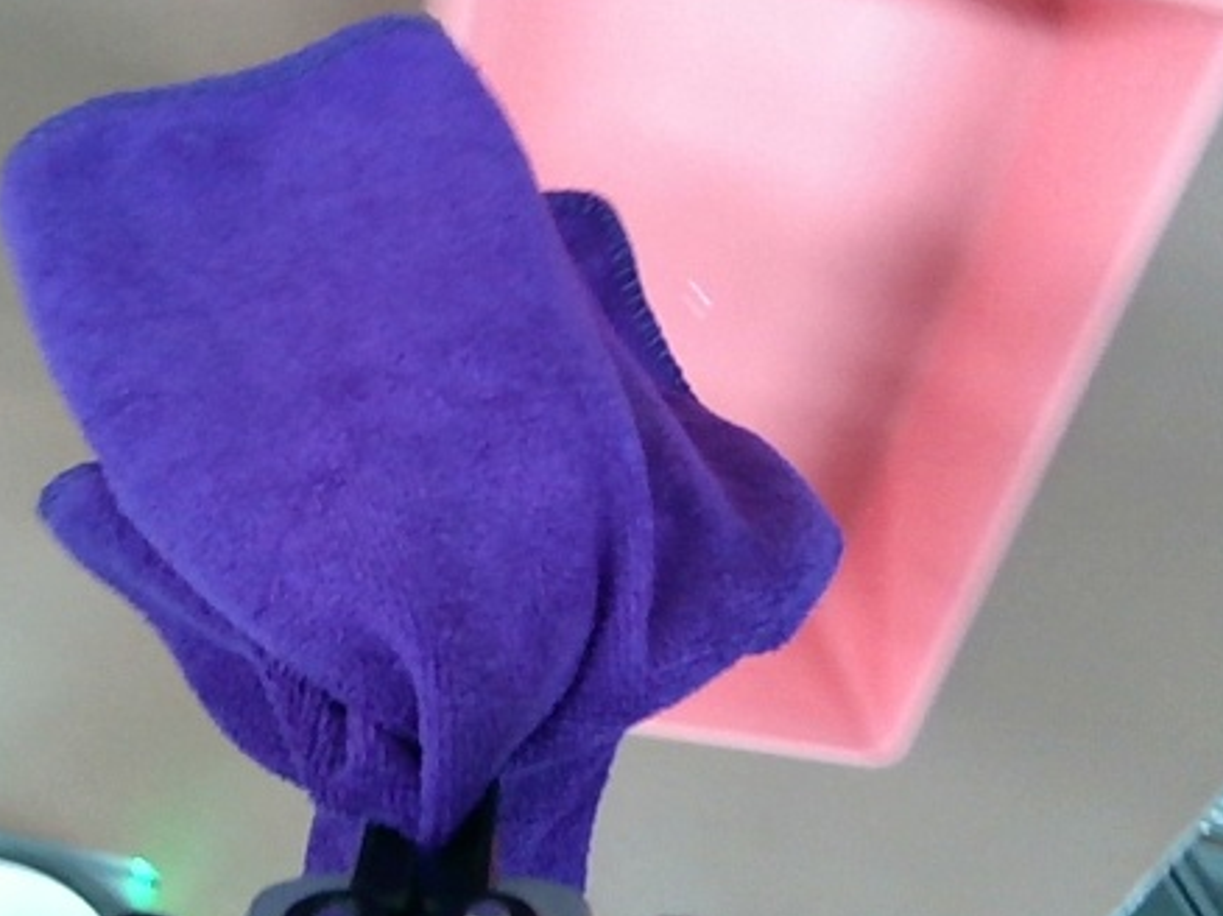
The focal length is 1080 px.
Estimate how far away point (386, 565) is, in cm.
15.3
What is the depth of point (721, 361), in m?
0.491
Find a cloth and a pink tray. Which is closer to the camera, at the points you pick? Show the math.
Cloth: pixel (431, 520), depth ≈ 15.6 cm
Pink tray: pixel (889, 138), depth ≈ 44.3 cm
Compare the depths: 15.6 < 44.3
Answer: cloth
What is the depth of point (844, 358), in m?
0.492
